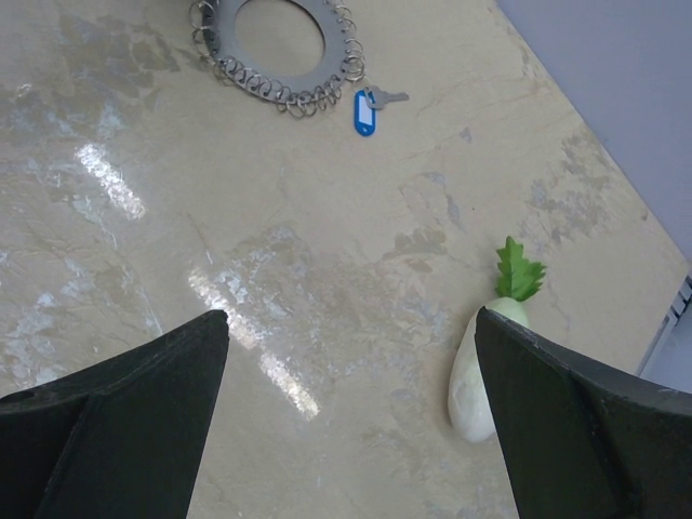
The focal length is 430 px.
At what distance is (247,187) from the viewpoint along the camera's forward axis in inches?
14.10

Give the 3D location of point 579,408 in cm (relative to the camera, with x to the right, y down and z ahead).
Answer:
(4.3, 2.7, 8.0)

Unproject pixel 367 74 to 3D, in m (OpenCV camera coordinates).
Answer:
(0.013, -0.194, 0.428)

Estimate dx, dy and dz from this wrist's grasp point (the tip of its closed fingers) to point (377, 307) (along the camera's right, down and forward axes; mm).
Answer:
(22, 19, 233)

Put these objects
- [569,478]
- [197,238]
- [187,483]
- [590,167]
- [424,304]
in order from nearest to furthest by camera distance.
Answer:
1. [569,478]
2. [187,483]
3. [197,238]
4. [424,304]
5. [590,167]

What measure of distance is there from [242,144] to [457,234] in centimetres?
22.3

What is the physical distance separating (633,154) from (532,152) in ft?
0.49

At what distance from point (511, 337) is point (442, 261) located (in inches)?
12.15

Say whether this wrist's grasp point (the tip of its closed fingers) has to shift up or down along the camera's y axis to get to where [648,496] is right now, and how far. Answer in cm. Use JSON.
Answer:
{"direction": "down", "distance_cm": 1.7}

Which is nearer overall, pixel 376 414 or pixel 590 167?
pixel 376 414

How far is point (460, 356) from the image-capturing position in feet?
1.24

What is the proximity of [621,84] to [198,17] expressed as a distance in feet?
1.54

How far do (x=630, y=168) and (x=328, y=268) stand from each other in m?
0.44

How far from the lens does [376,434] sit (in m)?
0.36

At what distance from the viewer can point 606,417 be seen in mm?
71

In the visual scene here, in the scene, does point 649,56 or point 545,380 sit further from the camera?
point 649,56

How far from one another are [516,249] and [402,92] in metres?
0.20

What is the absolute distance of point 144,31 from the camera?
351 mm

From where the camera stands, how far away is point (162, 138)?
13.38 inches

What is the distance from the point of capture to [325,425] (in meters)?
0.34

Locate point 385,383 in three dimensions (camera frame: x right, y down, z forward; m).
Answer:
(0.027, 0.102, 0.371)

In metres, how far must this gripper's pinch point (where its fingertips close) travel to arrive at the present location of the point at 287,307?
0.21

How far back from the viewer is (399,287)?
394 mm

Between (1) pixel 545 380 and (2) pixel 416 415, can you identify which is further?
(2) pixel 416 415

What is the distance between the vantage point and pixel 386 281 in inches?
15.36

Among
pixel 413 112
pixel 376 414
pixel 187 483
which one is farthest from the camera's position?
pixel 413 112

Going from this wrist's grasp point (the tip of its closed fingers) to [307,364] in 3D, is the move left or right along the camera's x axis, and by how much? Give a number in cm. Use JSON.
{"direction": "left", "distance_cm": 3.7}
